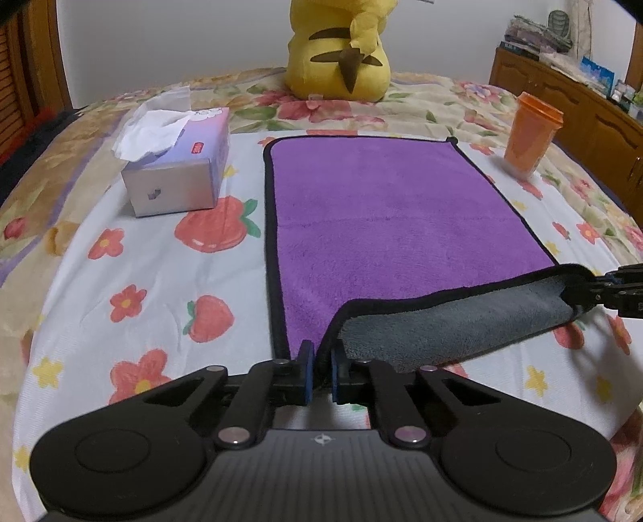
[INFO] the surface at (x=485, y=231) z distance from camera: 27.4 centimeters.
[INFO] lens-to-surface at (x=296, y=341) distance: 18.1 centimeters.
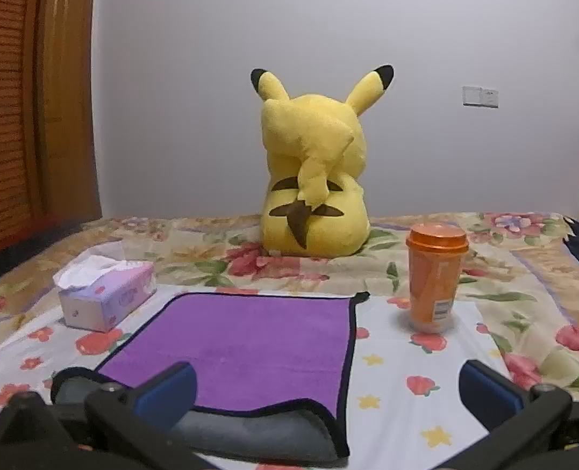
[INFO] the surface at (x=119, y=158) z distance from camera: 200.6 centimeters.
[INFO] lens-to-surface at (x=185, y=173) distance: 195.8 centimeters.
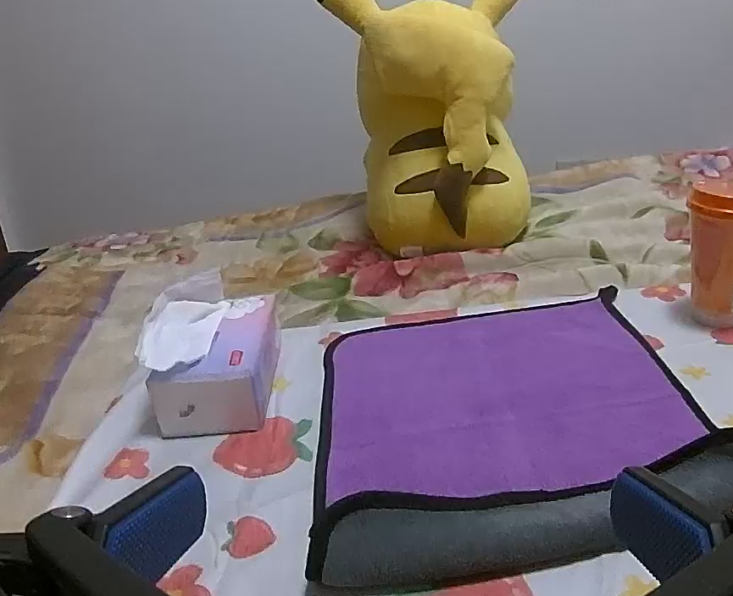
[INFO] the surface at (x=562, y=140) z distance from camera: 183.9 centimeters.
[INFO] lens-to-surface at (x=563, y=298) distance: 69.0 centimeters.
